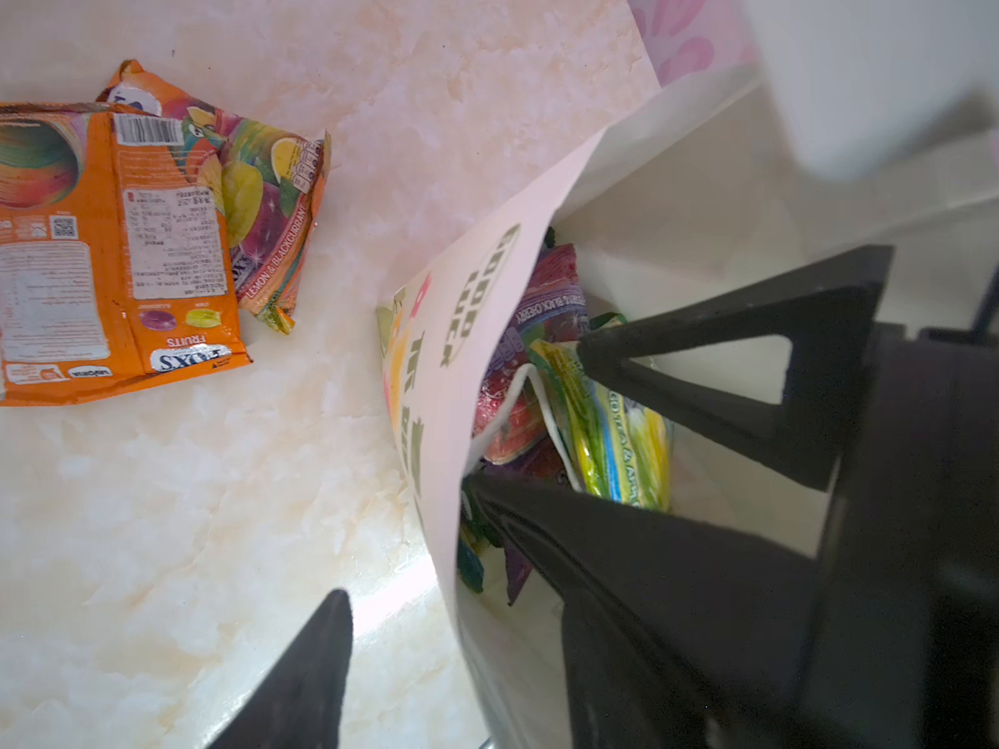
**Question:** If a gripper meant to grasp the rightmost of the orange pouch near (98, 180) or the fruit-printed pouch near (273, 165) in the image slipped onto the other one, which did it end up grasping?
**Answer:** the orange pouch

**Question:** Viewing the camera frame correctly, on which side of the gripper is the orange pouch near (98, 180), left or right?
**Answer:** left

